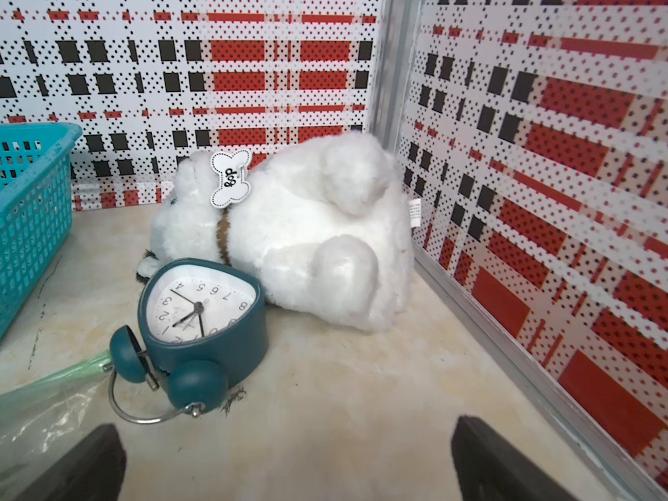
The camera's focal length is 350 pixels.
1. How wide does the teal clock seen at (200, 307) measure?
8.1cm
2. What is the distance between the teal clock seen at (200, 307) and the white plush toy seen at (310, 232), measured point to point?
9.2cm
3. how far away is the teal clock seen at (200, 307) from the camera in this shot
24.0cm
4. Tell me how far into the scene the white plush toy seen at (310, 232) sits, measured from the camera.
25.0cm
